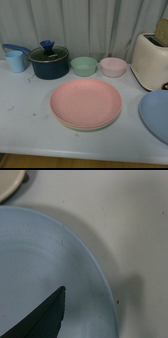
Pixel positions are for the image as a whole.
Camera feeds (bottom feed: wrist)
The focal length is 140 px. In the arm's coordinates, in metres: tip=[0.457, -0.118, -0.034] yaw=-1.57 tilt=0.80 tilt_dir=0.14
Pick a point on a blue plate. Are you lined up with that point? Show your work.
Blue plate: pixel (38, 275)
Spot straight below the gripper: (118, 289)
Offset right in the picture: about -0.081 m
Offset up in the picture: about 0.011 m
Picture right, in the arm's axes = (cos(yaw), sin(yaw)) = (cos(-1.57), sin(-1.57)) = (0.001, -1.000)
Picture up, in the arm's axes = (-sin(yaw), cos(yaw)) = (1.000, 0.001)
Move = offset right * picture right + offset up * picture up = -0.081 * (0.001, -1.000) + 0.011 * (1.000, 0.001) = (0.011, 0.081) m
New position = tip + move = (0.457, -0.118) + (0.011, 0.081) = (0.468, -0.037) m
Length of the move = sqrt(0.011^2 + 0.081^2) = 0.082 m
Lined up (within 0.02 m)? 0.082 >= 0.02, so no
